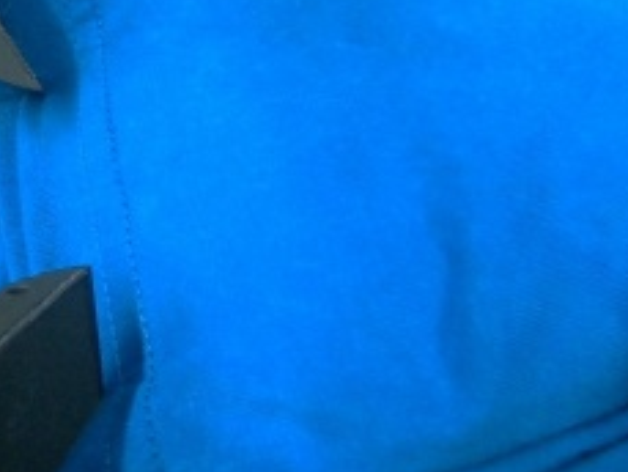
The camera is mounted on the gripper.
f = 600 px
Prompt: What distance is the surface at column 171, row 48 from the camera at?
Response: around 11.1cm

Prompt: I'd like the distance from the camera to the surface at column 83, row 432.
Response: around 8.5cm

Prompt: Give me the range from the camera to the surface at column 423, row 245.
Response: around 9.2cm

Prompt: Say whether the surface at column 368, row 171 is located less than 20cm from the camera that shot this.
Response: yes

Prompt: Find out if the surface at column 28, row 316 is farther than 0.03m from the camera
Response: yes

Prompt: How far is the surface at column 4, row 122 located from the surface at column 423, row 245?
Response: around 7.5cm

